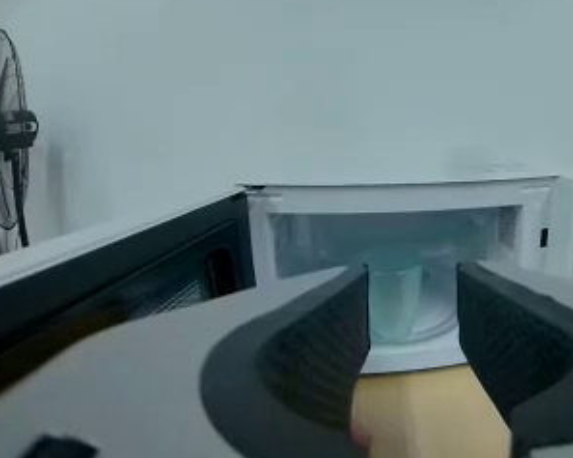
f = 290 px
Say how far the cup seen at 411,292 is from the spot at pixel 494,24.
Answer:
90.6 cm
Need the closer of the spot at pixel 201,80 and the spot at pixel 429,393 to the camera.
Answer:
the spot at pixel 429,393
Tell me how far it is between the spot at pixel 537,165 and the spot at pixel 201,80.
Answer:
120.4 cm
Does the cup seen at 411,292 fall at a range of less than 40 cm from the camera? True or false?
Answer:
true
Find the depth of the spot at pixel 199,95.
Answer:
99.4 cm
What is the direct line distance between the spot at pixel 230,18 and the spot at pixel 199,95?
Answer:
28.8 cm
Check if the spot at pixel 230,18 is closer to camera than the spot at pixel 170,242. True or false?
Answer:
false
What is the depth value of the spot at pixel 537,165?
Answer:
70.7 cm
